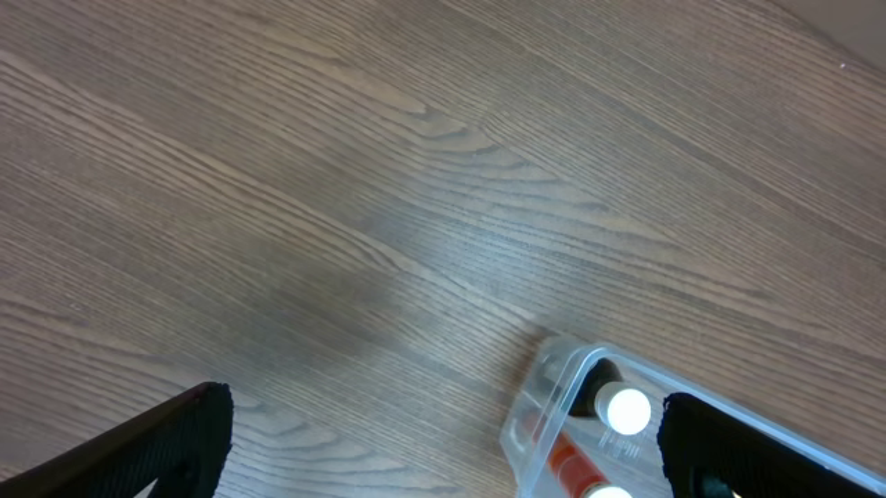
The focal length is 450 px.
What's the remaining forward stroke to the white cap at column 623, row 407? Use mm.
142 mm ahead.
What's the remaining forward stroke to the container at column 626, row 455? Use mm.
215 mm ahead.
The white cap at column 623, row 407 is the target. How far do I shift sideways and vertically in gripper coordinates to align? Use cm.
The in-plane displacement from the gripper axis to the white cap at column 623, row 407 amounts to 11.4 cm to the right and 14.4 cm down.
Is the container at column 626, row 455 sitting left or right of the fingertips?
The container at column 626, row 455? right.
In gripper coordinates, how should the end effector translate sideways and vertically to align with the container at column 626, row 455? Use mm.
Shift 167 mm to the right and 278 mm down.
